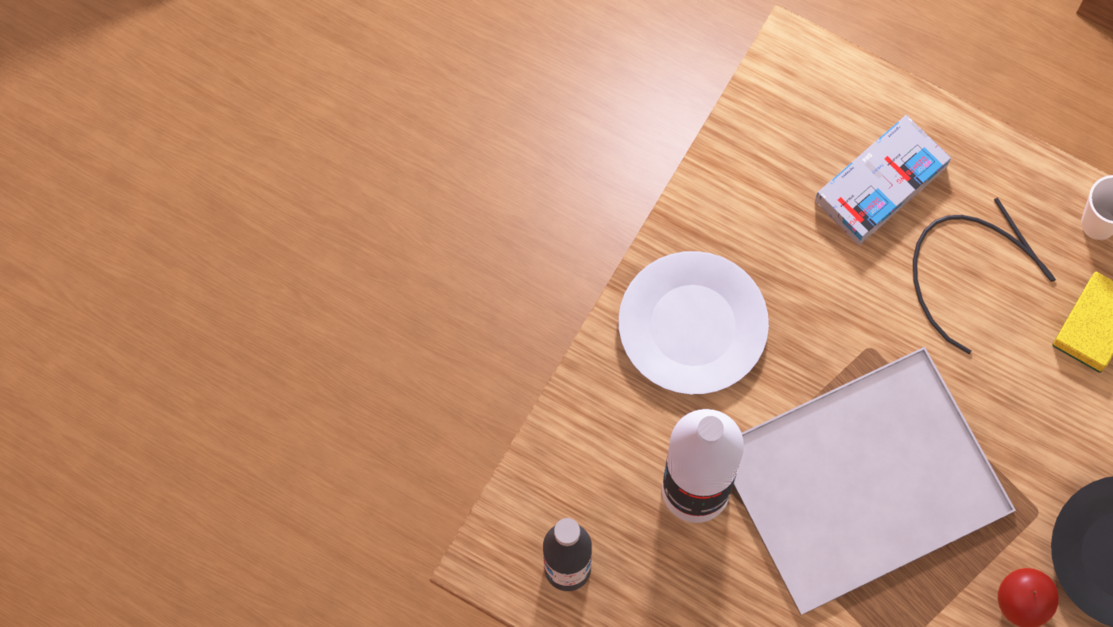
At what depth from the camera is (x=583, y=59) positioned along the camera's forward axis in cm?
393.7

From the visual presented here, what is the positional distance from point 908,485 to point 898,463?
3.1 centimetres

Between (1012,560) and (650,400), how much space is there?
1.661ft

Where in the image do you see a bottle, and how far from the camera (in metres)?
(567, 555), 2.513 metres

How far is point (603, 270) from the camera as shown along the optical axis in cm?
380.8

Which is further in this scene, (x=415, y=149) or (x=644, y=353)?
(x=415, y=149)

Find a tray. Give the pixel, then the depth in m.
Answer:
[866,480], 2.710 m

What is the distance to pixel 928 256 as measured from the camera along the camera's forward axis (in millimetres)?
2806

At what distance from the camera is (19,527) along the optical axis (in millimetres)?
3671

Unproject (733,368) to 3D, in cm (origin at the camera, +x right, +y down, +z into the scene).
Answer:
(23.2, 7.2, 274.7)

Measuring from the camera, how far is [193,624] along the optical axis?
3617 mm

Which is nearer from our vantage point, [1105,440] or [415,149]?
[1105,440]

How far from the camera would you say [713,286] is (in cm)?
279.0

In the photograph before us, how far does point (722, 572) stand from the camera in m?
2.68

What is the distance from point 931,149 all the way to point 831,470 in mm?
459

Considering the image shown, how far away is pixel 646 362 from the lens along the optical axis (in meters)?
2.75

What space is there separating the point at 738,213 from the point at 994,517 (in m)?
0.53

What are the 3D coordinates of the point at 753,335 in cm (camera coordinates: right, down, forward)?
(25.9, 2.9, 276.1)

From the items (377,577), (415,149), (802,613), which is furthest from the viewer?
(415,149)
